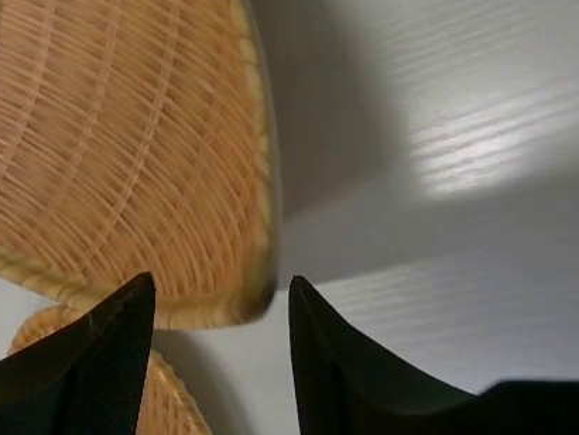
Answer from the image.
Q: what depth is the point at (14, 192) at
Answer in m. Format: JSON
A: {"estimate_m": 0.280}
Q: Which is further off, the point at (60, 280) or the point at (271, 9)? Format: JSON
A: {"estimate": "point at (60, 280)"}
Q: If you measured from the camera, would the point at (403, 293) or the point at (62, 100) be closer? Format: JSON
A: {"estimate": "point at (403, 293)"}
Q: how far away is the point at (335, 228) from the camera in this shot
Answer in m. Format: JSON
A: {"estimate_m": 0.207}
